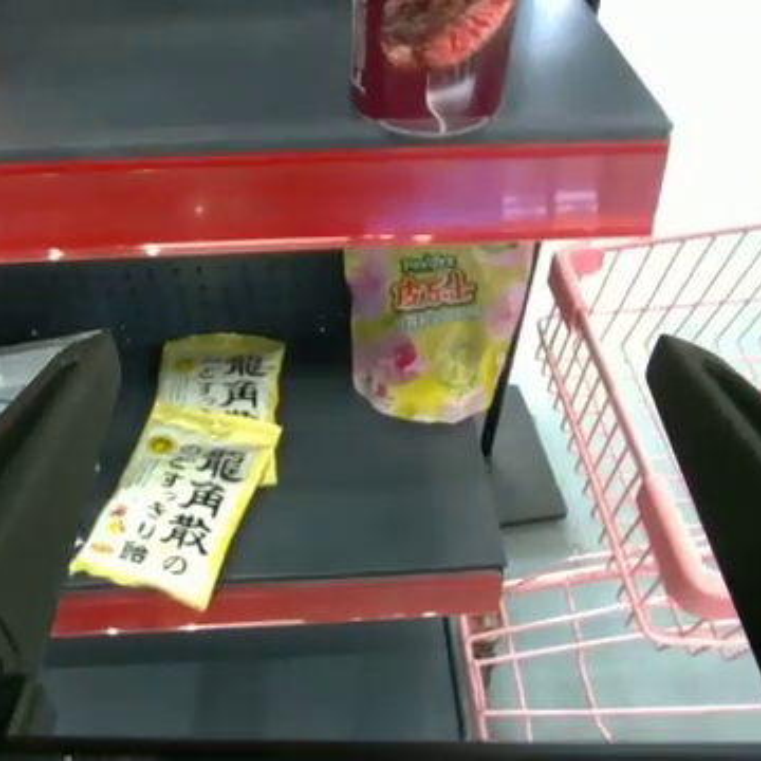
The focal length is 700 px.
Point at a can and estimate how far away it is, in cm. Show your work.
Location: (430, 43)
Edge pixels: (351, 68), (506, 68)
Size in the image = 506 − 351 = 155 px
Actual size ≈ 6.0 cm
Distance from the camera = focal length × actual size ÷ size in the image = 700 × 6.0 ÷ 155 = 27.1 cm
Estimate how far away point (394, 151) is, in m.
0.280
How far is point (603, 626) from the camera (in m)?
1.067
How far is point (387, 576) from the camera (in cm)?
60.3
